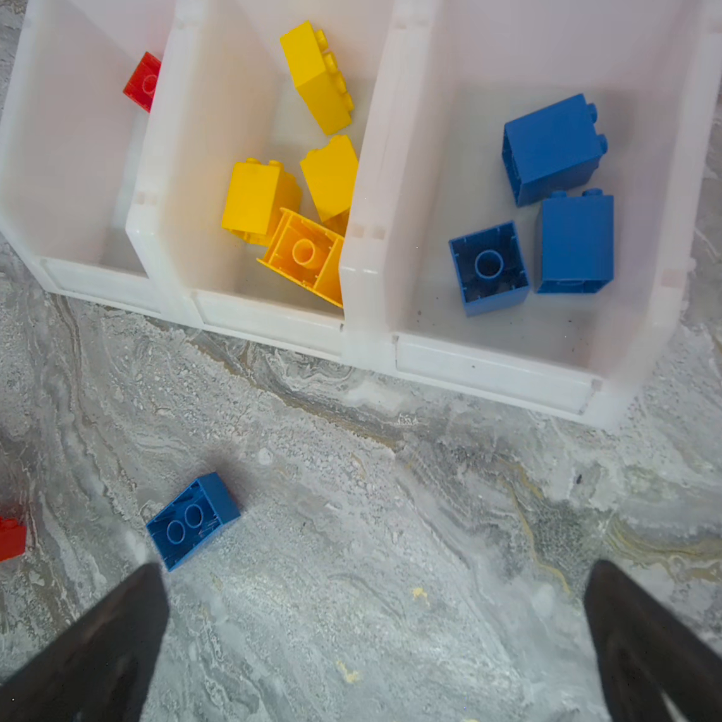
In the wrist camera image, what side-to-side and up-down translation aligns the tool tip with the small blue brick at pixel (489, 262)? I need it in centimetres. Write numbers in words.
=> right six centimetres; up three centimetres
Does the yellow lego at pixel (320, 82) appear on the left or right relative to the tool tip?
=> left
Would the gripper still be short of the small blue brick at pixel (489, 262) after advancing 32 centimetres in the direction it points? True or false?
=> false
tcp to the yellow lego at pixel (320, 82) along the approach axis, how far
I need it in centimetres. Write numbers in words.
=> twenty-one centimetres
